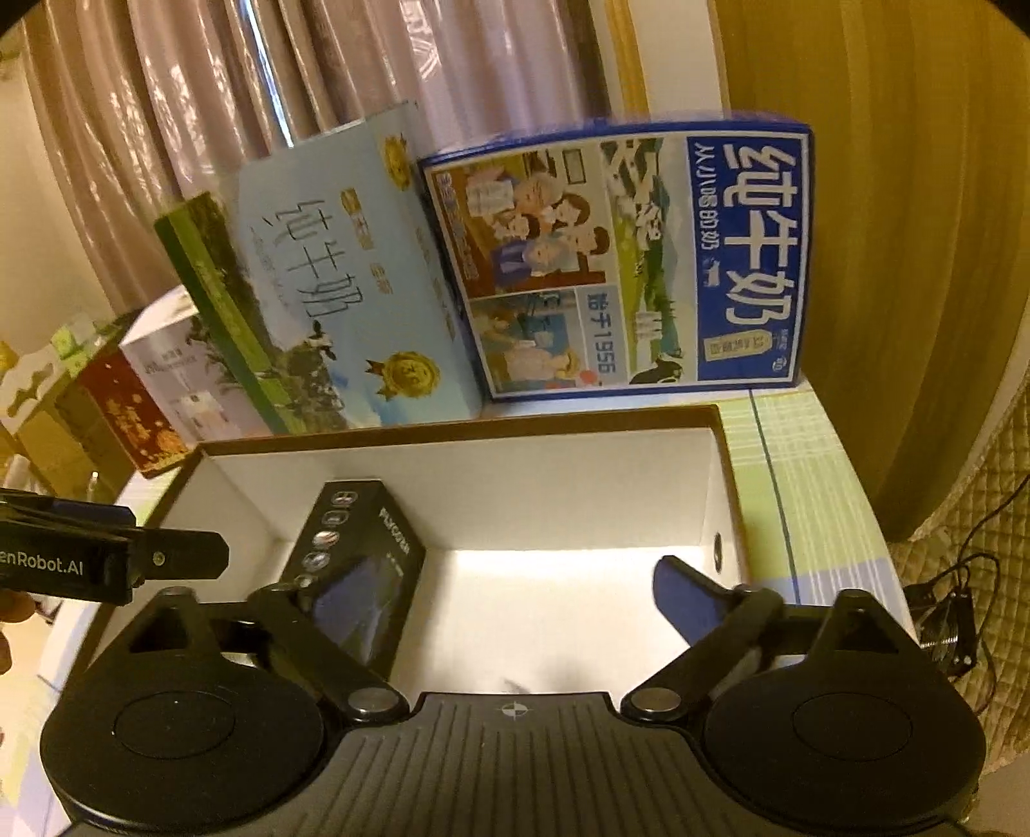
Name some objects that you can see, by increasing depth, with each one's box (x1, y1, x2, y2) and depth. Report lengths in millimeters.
1. black electronic device: [41, 556, 985, 837], 48 mm
2. black box: [281, 480, 425, 678], 113 mm
3. blue milk carton box: [237, 104, 482, 426], 297 mm
4. white open box: [156, 406, 746, 702], 303 mm
5. blue milk carton box: [423, 116, 813, 399], 332 mm
6. white box: [120, 285, 269, 445], 361 mm
7. red box: [77, 341, 189, 477], 450 mm

